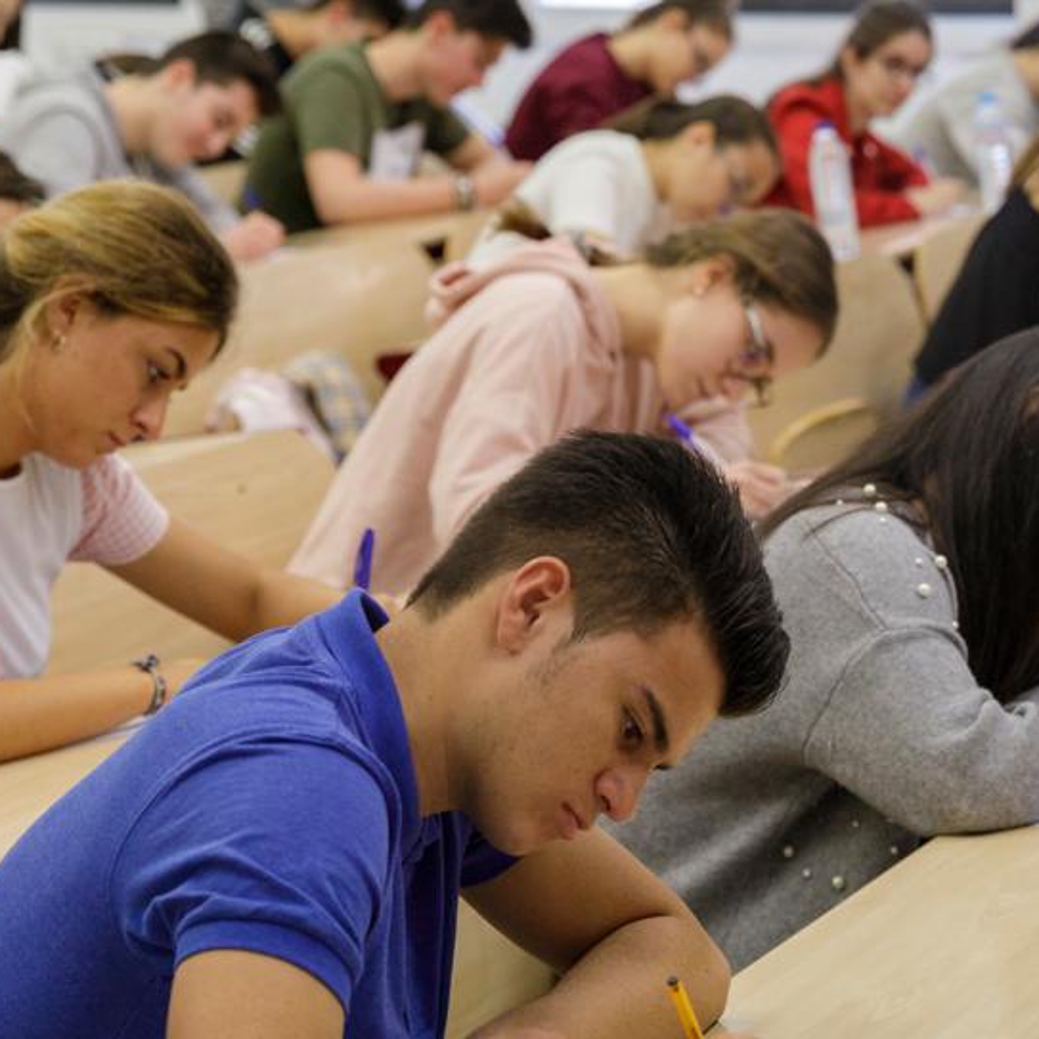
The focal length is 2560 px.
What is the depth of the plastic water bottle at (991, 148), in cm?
609.0
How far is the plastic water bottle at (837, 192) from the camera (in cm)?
518.8
